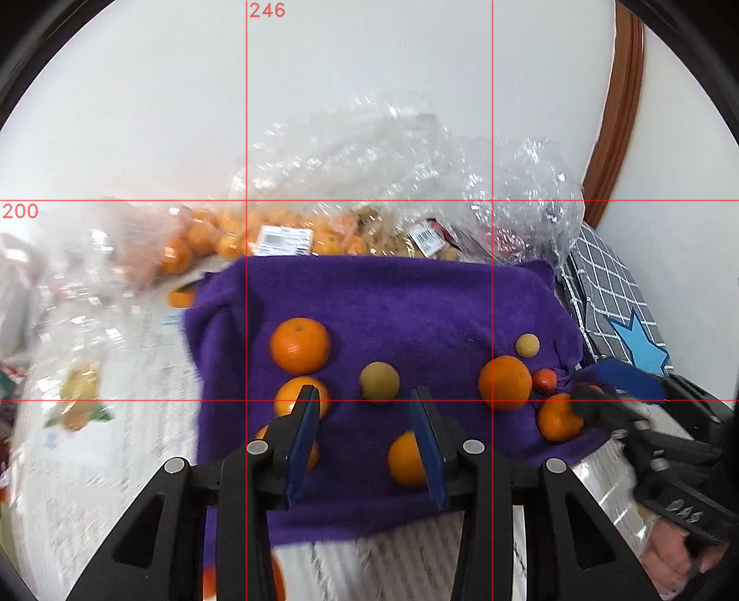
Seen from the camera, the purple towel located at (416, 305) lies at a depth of 269 millimetres.
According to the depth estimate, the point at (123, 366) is 174 millimetres from the camera.
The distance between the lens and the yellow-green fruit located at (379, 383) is 185 millimetres.
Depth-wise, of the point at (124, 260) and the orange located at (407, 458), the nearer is the orange located at (407, 458).
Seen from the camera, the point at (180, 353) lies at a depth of 197 millimetres.
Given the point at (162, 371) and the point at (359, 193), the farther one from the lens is the point at (359, 193).
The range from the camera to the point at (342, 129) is 278 millimetres.
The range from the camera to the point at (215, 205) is 279 millimetres.
